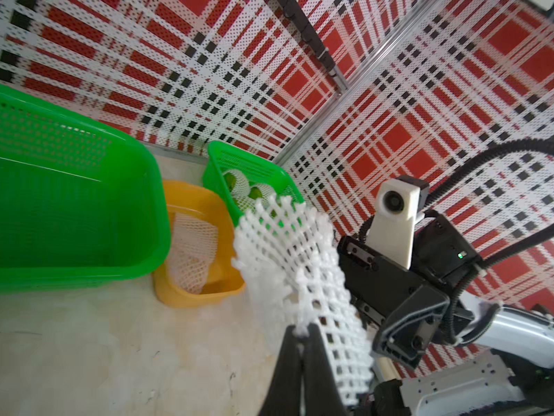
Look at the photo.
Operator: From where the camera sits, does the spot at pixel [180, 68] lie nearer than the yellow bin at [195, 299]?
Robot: No
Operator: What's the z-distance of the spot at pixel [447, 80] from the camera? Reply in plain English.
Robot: I'd estimate 0.674 meters.
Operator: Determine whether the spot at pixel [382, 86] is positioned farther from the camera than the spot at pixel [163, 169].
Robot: Yes
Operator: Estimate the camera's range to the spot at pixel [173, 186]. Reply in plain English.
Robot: Depth: 0.515 meters.
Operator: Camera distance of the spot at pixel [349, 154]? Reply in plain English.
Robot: Its depth is about 0.855 meters.
